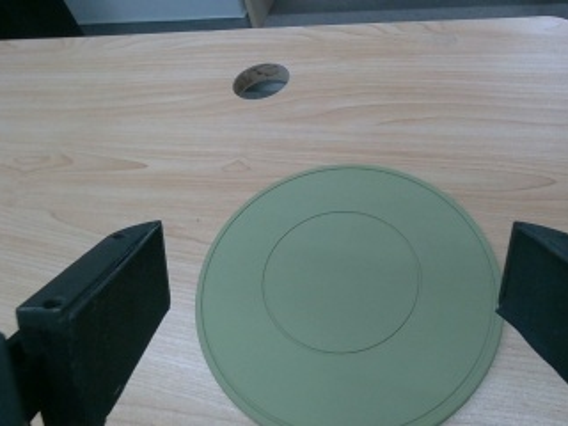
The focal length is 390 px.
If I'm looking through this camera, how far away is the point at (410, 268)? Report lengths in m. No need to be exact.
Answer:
About 0.20 m from the camera.
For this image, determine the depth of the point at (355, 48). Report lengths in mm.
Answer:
Around 331 mm.
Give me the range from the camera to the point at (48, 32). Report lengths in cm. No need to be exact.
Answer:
Close to 111 cm.
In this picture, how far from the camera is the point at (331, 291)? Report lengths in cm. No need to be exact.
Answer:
The camera is 20 cm from the point at (331, 291).
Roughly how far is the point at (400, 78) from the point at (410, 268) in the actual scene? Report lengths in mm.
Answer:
Around 168 mm, point to point.
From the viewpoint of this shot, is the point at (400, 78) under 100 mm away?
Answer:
No
